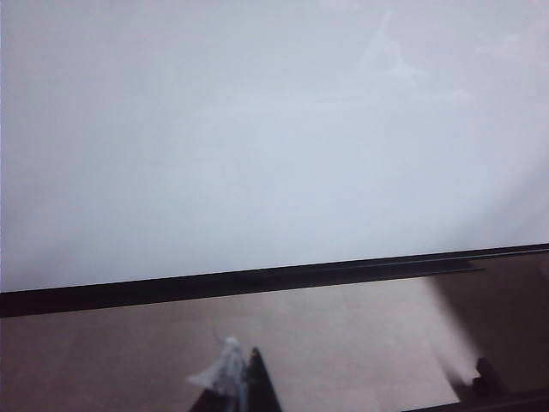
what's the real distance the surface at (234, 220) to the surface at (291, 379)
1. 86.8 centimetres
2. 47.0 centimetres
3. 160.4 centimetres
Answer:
1
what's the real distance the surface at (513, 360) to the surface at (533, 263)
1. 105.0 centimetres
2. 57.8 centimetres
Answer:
2
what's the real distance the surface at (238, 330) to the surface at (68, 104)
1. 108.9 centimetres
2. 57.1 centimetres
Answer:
1
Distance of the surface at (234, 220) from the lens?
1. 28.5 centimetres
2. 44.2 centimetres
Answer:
2
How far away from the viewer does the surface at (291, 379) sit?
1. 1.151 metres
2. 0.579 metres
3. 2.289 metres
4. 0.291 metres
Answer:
1
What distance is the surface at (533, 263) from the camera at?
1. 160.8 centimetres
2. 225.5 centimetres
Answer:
1
